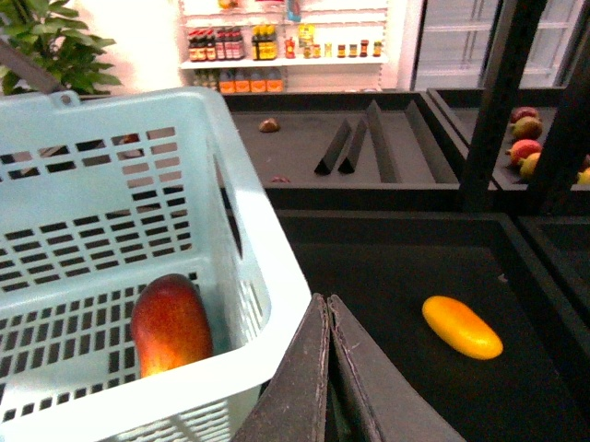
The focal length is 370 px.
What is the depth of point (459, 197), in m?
0.78
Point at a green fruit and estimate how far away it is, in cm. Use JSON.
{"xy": [529, 126], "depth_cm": 109.9}
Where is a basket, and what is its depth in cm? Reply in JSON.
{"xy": [113, 181], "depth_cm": 35.8}
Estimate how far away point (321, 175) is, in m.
1.04
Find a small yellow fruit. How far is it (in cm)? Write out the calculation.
Position in the image: (454, 321)
Edges: (448, 343), (475, 313)
Size in the image = √((475 - 448)² + (343 - 313)²) = 40 px
Actual size ≈ 6.4 cm
Depth = focal length × actual size / size in the image = 370 × 6.4 / 40 = 59.2 cm
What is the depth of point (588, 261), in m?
0.71
